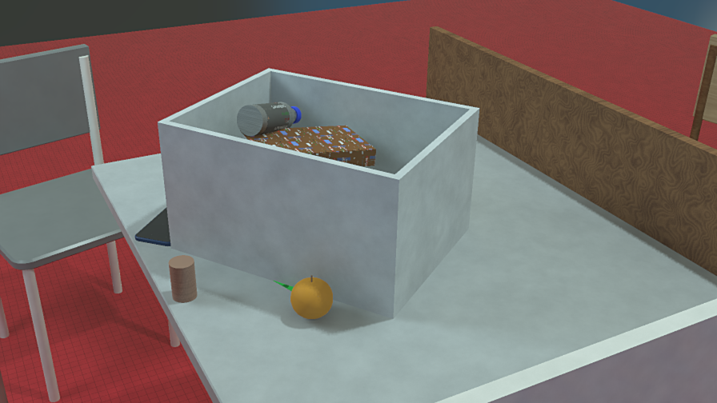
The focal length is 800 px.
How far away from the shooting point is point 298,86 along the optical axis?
1.40 meters

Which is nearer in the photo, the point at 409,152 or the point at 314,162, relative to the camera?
the point at 314,162

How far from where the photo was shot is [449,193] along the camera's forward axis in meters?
1.23

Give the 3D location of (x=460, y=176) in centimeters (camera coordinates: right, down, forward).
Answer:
(16.1, -4.0, 125.7)

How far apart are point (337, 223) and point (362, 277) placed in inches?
3.39

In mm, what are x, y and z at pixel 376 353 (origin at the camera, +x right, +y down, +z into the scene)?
(24, 202, 1061)

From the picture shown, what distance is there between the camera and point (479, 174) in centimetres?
155.9

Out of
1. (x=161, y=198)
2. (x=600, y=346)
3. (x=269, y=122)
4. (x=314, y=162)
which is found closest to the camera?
(x=600, y=346)

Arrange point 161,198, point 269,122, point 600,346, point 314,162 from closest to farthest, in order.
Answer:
point 600,346 < point 314,162 < point 269,122 < point 161,198

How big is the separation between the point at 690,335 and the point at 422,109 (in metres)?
0.64

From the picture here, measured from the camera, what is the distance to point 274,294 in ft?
3.87

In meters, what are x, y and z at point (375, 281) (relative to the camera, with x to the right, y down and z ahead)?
(0.024, 0.113, 1.117)

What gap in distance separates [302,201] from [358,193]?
94 mm

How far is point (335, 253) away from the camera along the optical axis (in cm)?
113.0

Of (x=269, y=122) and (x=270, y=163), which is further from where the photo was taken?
(x=269, y=122)

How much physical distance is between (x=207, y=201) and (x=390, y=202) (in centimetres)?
31.5

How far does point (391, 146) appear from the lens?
1.36m

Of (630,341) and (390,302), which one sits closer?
(630,341)

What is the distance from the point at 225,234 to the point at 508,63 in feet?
2.33

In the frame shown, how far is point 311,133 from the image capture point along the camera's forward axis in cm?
131.3

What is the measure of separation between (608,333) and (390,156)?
47.2cm

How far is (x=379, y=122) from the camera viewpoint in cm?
135.0

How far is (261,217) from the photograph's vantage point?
1170 millimetres
